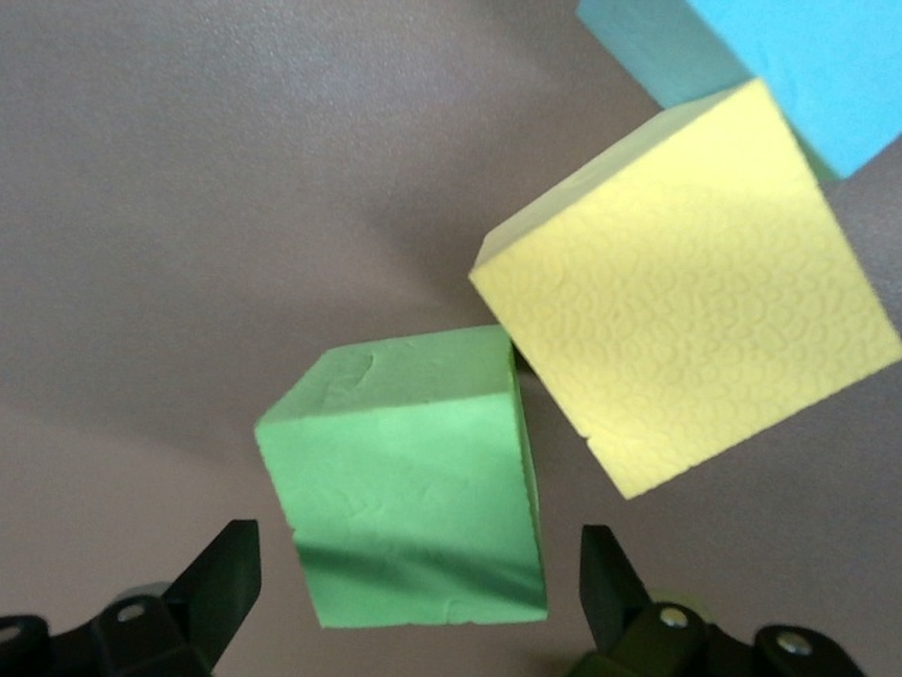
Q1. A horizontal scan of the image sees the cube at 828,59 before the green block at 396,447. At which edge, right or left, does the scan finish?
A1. left

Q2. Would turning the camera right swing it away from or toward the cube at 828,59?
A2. toward

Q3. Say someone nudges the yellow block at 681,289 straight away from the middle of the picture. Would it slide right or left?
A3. right

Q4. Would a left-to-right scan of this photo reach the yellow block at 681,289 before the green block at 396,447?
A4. no

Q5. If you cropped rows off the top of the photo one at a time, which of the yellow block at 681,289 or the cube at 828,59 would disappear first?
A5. the cube

